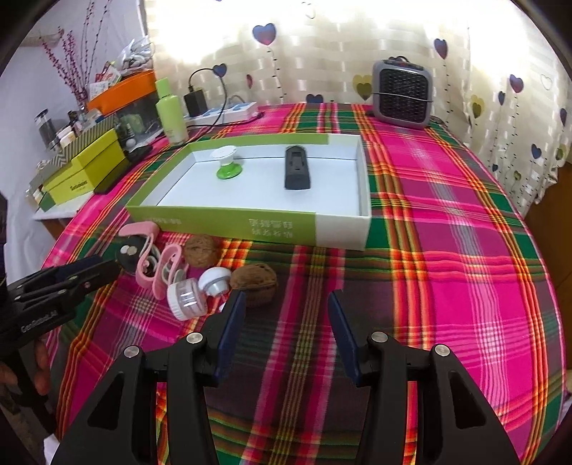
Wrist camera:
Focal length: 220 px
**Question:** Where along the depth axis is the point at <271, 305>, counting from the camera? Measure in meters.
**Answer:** I'd estimate 0.144 m.

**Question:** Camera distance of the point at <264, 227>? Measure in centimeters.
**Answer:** 16.6 cm.

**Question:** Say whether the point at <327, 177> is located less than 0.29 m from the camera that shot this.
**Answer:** yes

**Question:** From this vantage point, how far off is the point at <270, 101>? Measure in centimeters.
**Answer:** Its depth is about 51.6 cm.

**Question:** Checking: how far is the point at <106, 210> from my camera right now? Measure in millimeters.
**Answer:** 271 mm.

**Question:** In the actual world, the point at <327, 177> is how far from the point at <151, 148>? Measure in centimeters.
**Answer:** I'd say 40.5 cm.

